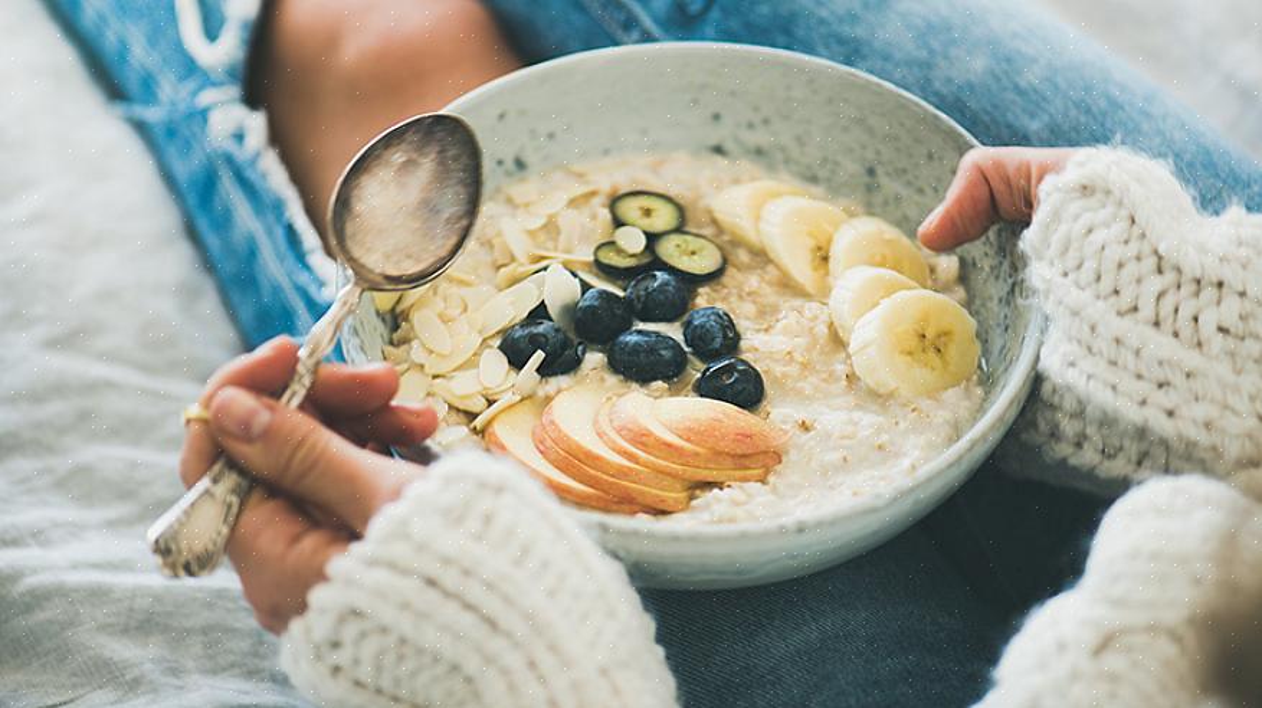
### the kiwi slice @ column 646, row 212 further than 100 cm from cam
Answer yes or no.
no

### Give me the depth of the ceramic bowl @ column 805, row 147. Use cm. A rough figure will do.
55 cm

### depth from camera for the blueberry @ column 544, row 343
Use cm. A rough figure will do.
49 cm

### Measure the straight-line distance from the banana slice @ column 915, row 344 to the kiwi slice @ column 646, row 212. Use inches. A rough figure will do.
4 in

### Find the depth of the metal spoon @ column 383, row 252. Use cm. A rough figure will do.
47 cm

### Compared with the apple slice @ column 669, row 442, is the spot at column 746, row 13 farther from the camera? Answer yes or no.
yes

